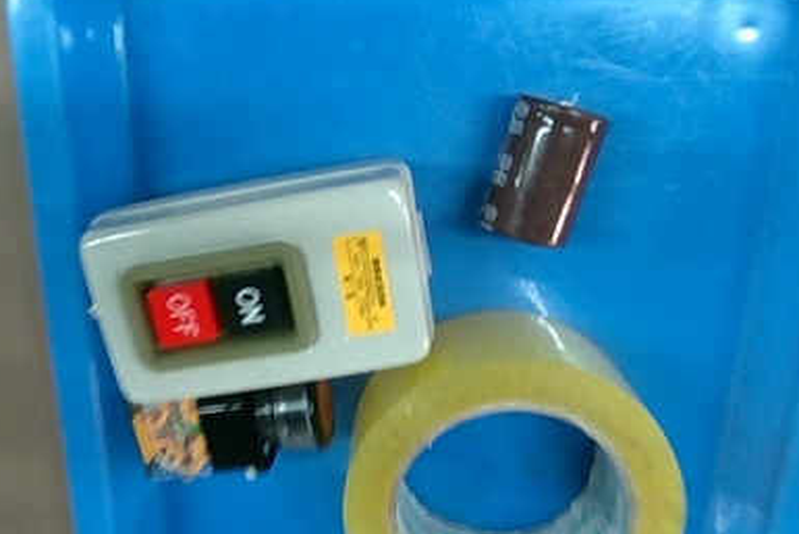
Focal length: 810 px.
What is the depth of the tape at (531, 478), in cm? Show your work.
Physical size ~ 10.6 cm
Edge pixels: (350, 475), (681, 481)
Size in pixels = sqrt((681 - 350)**2 + (481 - 475)**2) = 331 px
Depth = focal length * physical size / size in pixels = 810 * 10.6 / 331 = 25.9 cm
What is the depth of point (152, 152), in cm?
27.3
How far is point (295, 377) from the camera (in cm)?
24.6
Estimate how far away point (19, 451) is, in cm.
31.9
